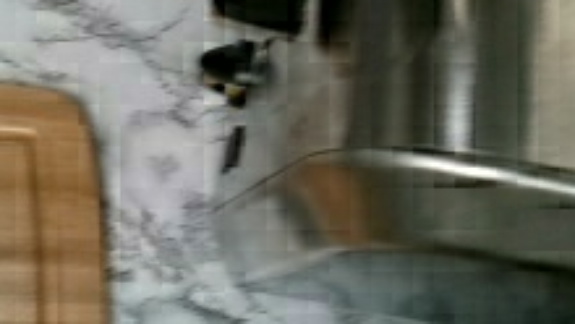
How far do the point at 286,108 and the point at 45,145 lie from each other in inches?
5.14

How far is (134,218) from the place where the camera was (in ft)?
1.137

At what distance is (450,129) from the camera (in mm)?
191

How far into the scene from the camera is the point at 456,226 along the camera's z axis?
0.191 m

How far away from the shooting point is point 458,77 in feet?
0.632

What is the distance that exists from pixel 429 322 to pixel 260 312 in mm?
75

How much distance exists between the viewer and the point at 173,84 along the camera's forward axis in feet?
1.184

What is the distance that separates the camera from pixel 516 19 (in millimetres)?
192

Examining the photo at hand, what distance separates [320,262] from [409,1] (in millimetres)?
83

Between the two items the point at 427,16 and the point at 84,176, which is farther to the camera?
the point at 84,176

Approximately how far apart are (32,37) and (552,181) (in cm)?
24.2

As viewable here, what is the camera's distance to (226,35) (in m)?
0.371

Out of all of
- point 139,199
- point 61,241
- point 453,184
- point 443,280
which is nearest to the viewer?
point 453,184

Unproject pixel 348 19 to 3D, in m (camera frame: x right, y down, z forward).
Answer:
(0.016, -0.037, 0.208)

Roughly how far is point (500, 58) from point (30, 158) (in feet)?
0.668

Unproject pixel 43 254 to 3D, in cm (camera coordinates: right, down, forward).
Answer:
(-9.7, 3.7, 31.7)

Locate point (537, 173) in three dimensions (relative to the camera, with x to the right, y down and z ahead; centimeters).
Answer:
(5.6, 0.2, 18.8)

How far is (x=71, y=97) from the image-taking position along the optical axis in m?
0.348

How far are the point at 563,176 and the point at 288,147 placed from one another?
2.90 inches

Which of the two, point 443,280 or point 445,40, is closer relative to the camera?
point 445,40

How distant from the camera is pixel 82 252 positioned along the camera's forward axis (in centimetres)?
32.1

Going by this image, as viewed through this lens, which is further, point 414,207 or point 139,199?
point 139,199

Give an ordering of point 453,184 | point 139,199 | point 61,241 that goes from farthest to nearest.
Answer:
point 139,199 → point 61,241 → point 453,184
